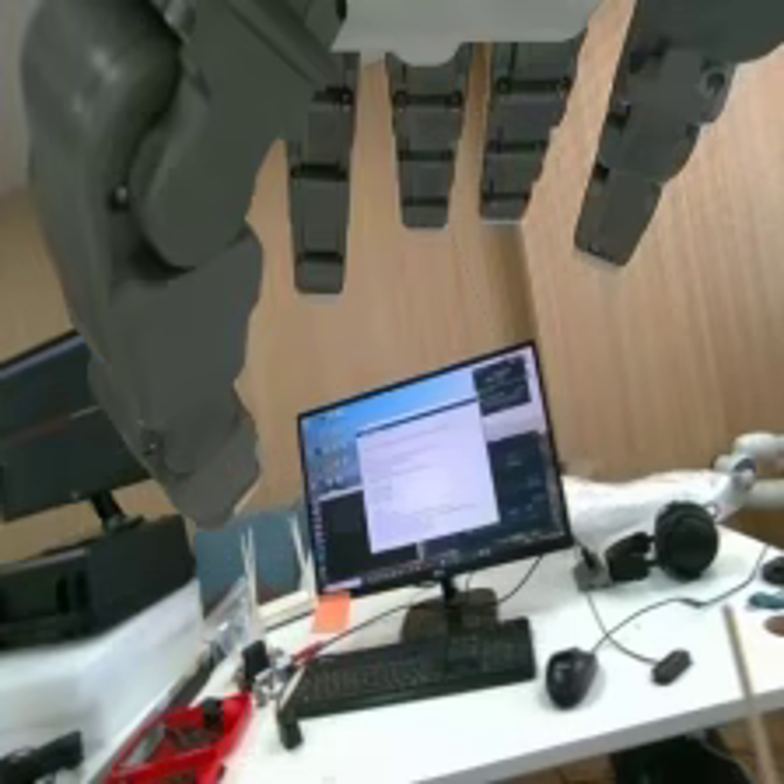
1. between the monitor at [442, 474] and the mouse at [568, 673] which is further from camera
The monitor is the farther one.
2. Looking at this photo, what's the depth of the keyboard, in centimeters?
Around 77.5 cm.
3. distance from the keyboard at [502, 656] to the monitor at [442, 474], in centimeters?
approx 31.2 cm
